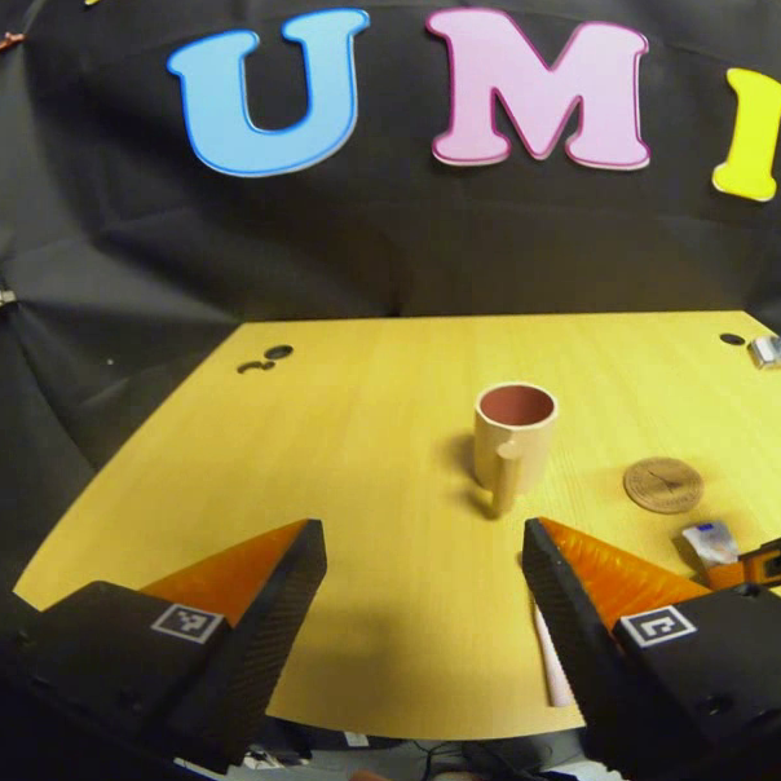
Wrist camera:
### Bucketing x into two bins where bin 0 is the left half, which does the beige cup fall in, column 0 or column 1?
Column 1.

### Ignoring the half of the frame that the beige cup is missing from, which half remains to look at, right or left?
Right.

